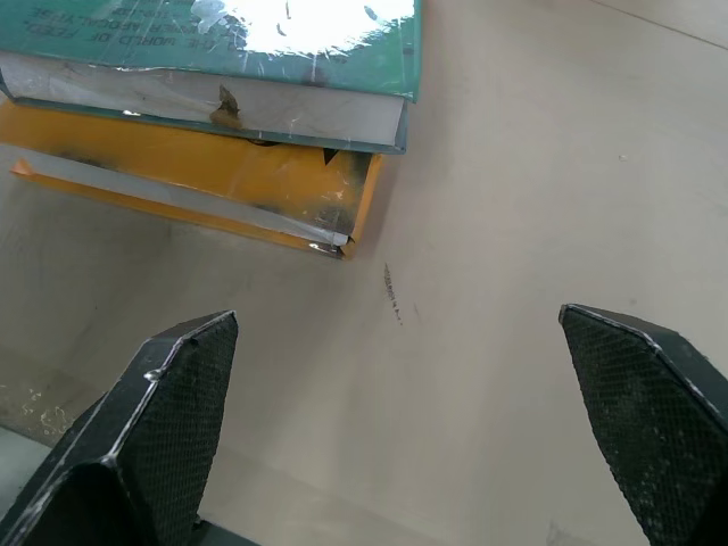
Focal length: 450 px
Which is at less depth: the spot at (256,166) or the spot at (692,472)? -> The spot at (692,472).
what depth is the spot at (403,32) at
In millimetres, please. -> About 176 mm.
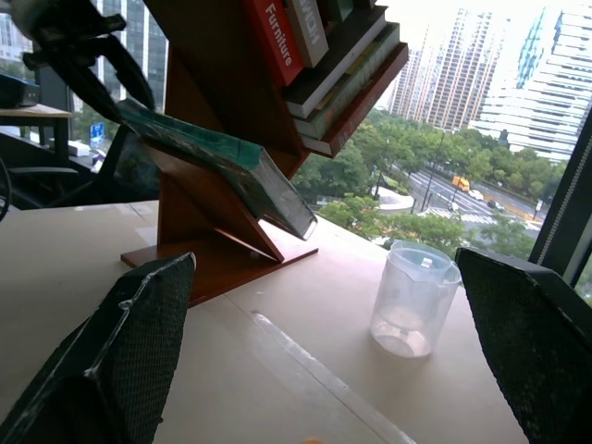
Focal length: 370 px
Which is at less depth: the spot at (529,314) or the spot at (380,52)? -> The spot at (529,314).
what depth is the spot at (169,264) at
In millimetres, please. -> About 88 mm.
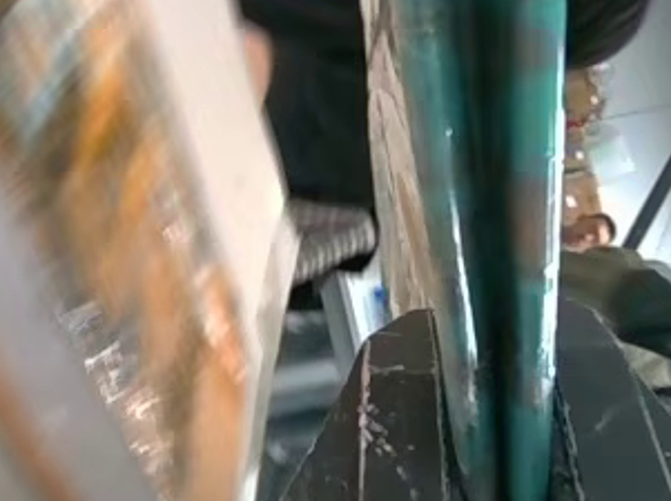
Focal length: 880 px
Which is at less depth: the spot at (504,286) or the spot at (27,272)? -> The spot at (504,286).
what depth is the spot at (656,468) at
In millimetres, please. -> About 64 mm.
